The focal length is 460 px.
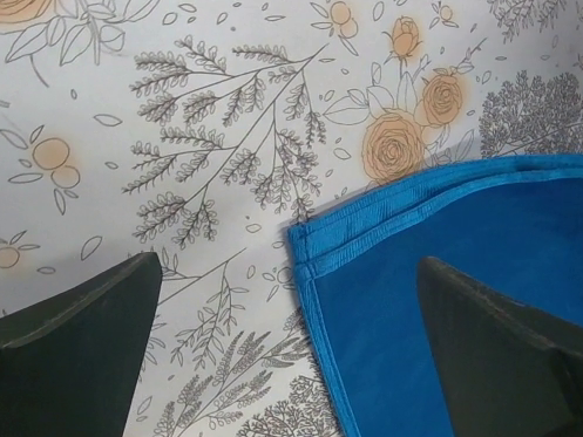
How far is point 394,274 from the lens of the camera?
0.248m

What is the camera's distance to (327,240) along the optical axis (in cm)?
22.6

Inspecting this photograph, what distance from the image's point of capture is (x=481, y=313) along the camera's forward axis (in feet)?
0.329

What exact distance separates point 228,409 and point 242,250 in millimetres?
79

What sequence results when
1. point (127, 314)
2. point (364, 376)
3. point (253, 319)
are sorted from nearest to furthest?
point (127, 314)
point (253, 319)
point (364, 376)

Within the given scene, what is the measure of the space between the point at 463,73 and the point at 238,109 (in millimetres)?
130

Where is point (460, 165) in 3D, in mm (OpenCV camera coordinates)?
(91, -28, 247)

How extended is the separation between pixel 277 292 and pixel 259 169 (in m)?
0.060

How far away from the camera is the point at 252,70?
0.199 metres

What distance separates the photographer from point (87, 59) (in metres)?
0.171

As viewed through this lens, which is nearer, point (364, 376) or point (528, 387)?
point (528, 387)

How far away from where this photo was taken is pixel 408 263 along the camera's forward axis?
250 millimetres

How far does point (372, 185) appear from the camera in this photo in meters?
0.236

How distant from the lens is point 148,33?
17.8 centimetres

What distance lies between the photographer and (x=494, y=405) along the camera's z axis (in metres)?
0.095

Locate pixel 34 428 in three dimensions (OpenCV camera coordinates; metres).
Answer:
(-0.045, 0.037, 0.080)

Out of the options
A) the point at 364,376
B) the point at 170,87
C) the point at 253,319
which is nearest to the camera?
the point at 170,87

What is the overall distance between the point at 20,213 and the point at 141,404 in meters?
0.097

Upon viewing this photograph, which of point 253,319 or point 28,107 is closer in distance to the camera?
point 28,107

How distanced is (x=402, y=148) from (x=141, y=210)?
0.440ft

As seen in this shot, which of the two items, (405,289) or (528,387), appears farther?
(405,289)

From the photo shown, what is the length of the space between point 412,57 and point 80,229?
0.176 m

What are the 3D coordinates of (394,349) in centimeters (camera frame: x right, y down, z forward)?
(5.7, 7.3, 25.7)
